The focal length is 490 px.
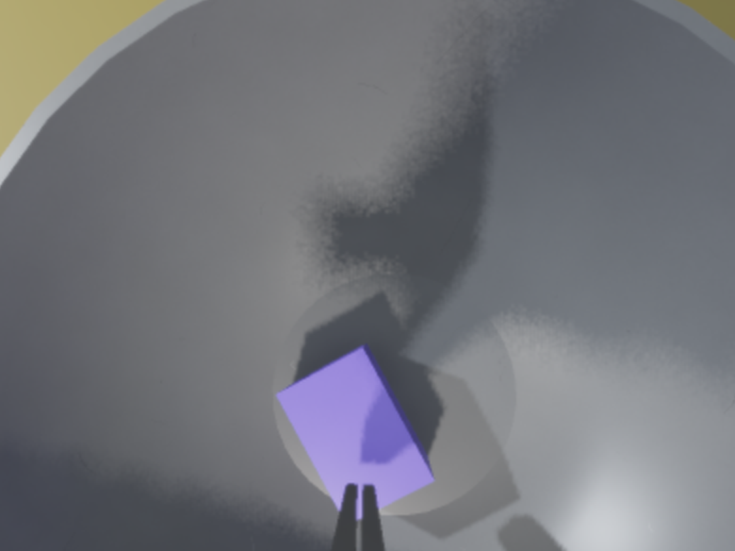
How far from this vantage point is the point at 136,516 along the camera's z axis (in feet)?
0.389

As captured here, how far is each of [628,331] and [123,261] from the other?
0.129 metres

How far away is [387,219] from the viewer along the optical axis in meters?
0.142

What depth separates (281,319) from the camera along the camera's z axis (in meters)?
0.145

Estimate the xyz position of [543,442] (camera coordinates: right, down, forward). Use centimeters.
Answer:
(5.1, 4.9, 13.7)

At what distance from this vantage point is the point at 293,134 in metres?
0.125

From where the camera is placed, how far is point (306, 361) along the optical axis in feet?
0.472

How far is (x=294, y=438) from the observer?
0.142 m

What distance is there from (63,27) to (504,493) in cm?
19.7

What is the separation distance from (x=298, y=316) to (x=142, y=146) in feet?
0.200

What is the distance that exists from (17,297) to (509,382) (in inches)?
4.92

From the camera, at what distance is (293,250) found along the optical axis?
5.61 inches

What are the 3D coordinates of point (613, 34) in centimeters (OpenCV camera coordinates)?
(4.5, -4.3, 9.5)

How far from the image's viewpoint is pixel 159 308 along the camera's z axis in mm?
129
